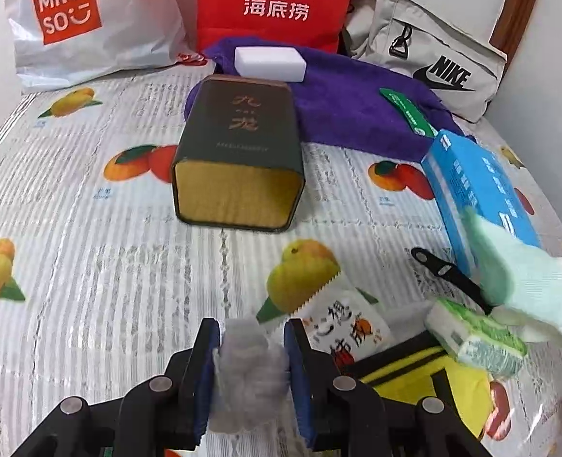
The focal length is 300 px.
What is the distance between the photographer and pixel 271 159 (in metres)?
0.172

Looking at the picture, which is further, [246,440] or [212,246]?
[212,246]

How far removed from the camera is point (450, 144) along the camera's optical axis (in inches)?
10.36

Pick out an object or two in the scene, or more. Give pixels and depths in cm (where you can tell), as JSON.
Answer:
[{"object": "snack packet", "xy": [343, 327], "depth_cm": 17.2}, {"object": "dark green tin", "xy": [241, 153], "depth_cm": 17.0}, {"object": "Miniso bag", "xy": [82, 7]}, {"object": "Nike bag", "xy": [435, 51], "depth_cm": 39.0}, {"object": "fruit-print tablecloth", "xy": [86, 255], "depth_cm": 17.4}, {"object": "purple towel", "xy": [353, 104], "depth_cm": 36.3}]

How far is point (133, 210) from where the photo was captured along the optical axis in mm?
205

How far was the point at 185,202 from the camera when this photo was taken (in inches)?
7.43

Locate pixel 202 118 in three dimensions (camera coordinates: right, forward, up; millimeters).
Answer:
(-51, 186, 75)

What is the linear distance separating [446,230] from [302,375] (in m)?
0.246

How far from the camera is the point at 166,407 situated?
0.216ft

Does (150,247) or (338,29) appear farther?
(338,29)

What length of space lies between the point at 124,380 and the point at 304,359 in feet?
0.369

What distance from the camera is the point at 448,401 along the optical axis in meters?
0.141

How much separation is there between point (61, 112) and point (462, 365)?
1.491ft

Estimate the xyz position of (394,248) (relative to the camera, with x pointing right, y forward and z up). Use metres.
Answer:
(0.094, 0.234, -0.015)

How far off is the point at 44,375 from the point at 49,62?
37.9cm

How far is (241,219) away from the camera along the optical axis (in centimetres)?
20.5

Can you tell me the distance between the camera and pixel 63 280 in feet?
0.520

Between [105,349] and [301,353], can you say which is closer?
[301,353]
